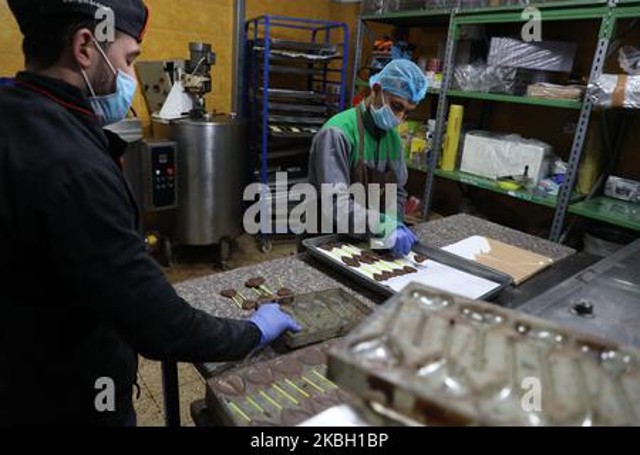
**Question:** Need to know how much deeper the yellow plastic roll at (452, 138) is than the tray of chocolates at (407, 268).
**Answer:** 1.21 m

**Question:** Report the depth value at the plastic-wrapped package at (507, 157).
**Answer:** 2.46 m

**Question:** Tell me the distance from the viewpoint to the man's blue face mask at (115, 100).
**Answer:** 1.12 m

